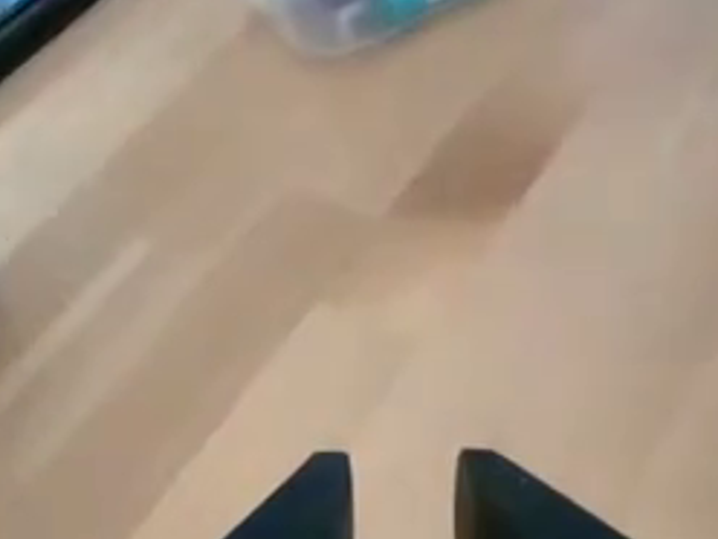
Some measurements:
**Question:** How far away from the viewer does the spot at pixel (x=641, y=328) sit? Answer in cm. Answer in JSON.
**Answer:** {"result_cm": 35.1}

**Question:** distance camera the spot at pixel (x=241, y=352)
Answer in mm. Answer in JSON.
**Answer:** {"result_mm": 363}

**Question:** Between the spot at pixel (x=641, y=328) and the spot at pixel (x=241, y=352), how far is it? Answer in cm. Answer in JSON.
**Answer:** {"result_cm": 15.0}

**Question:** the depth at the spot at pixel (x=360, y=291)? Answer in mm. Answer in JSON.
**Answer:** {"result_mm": 378}

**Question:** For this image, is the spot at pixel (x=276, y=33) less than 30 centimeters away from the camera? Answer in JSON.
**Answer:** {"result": false}

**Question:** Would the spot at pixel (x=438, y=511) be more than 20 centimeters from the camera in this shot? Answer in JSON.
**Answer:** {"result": true}

